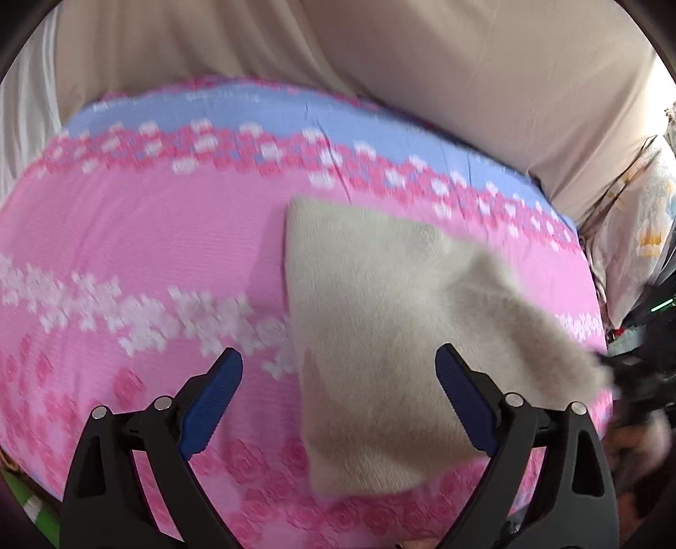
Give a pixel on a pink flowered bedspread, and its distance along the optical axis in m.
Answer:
[148, 254], 0.214 m

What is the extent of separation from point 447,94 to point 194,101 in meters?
0.49

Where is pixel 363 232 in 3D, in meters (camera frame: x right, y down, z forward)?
(0.026, -0.045, 0.273)

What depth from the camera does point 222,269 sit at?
23.3 centimetres

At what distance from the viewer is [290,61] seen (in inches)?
16.07

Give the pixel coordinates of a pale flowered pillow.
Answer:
[634,220]

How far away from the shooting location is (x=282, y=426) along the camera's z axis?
183 millimetres

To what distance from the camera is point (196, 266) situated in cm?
22.7

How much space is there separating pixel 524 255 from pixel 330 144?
39.4 centimetres

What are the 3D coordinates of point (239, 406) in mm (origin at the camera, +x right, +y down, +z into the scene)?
(-81, 106, 181)

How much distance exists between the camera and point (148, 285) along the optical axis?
7.91 inches

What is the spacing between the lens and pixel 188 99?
13.98 inches

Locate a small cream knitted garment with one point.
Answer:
(380, 296)

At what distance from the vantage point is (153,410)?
60 mm

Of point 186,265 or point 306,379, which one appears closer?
point 306,379

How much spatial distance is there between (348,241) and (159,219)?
213mm

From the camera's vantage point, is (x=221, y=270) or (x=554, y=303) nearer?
(x=221, y=270)

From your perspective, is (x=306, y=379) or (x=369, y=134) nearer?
(x=306, y=379)

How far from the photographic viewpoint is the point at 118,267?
196mm

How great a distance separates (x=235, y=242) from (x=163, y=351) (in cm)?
13.0
